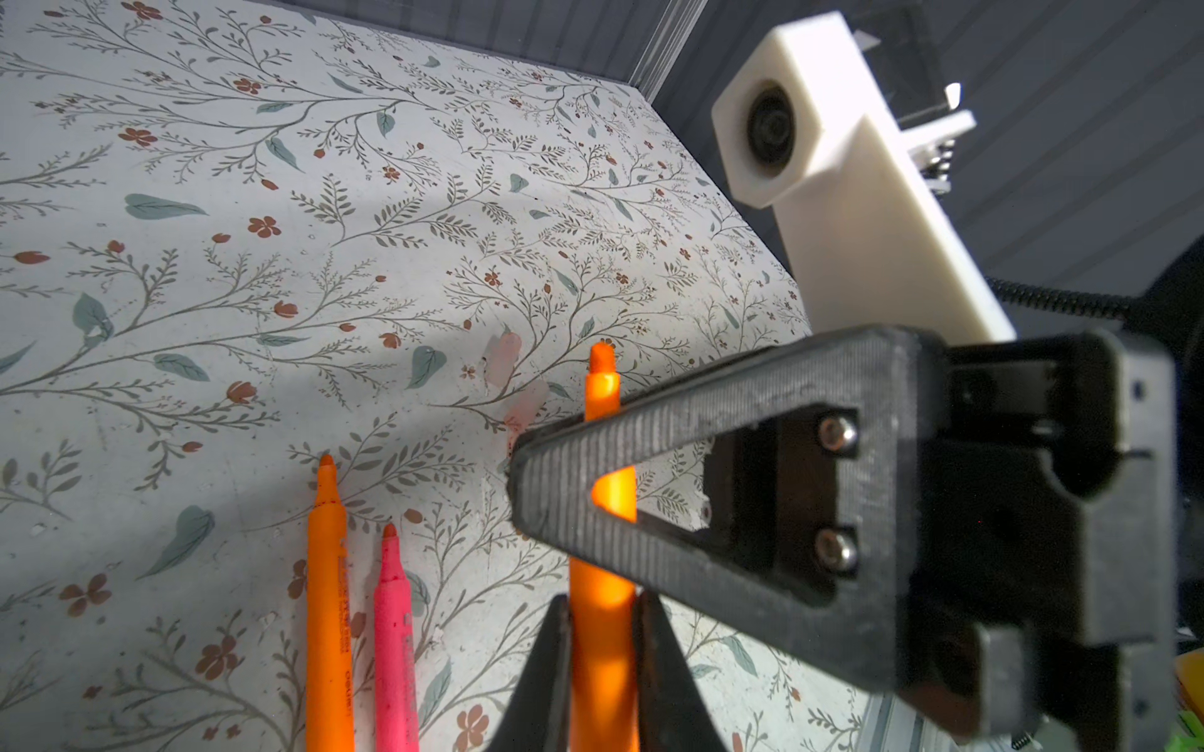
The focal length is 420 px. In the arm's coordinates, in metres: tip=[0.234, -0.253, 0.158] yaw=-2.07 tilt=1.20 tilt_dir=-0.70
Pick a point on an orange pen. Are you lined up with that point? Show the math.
Orange pen: pixel (608, 638)
Where the gripper would land, going straight down: (602, 613)
Offset right in the image ≈ -0.006 m
Offset up in the image ≈ -0.006 m
Image right, in the arm's axes = (cos(yaw), sin(yaw)) = (cos(-2.07), sin(-2.07)) = (-0.479, -0.878)
Image up, in the arm's axes = (-sin(yaw), cos(yaw)) = (0.878, -0.479)
Move = offset right × image right + offset up × image up = -0.006 × (-0.479, -0.878) + (-0.006) × (0.878, -0.479) = (-0.002, 0.008) m
New position = tip + move = (0.234, -0.253) + (-0.002, 0.008) = (0.232, -0.245) m
Distance to move = √((-0.002)² + 0.008²) = 0.008 m
Lined up (within 0.02 m)? 0.008 < 0.02, so yes
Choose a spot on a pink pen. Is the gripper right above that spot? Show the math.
Pink pen: pixel (395, 620)
Where the gripper would land, going straight down: (602, 613)
Offset right in the image ≈ -0.032 m
Offset up in the image ≈ 0.018 m
Image right, in the arm's axes = (cos(yaw), sin(yaw)) = (cos(-2.07), sin(-2.07)) = (-0.479, -0.878)
Image up, in the arm's axes = (-sin(yaw), cos(yaw)) = (0.878, -0.479)
Move = offset right × image right + offset up × image up = -0.032 × (-0.479, -0.878) + 0.018 × (0.878, -0.479) = (0.031, 0.019) m
New position = tip + move = (0.234, -0.253) + (0.031, 0.019) = (0.265, -0.234) m
Distance to move = √(0.031² + 0.019²) = 0.036 m
Lined up (within 0.02 m)? 0.036 ≥ 0.02, so no
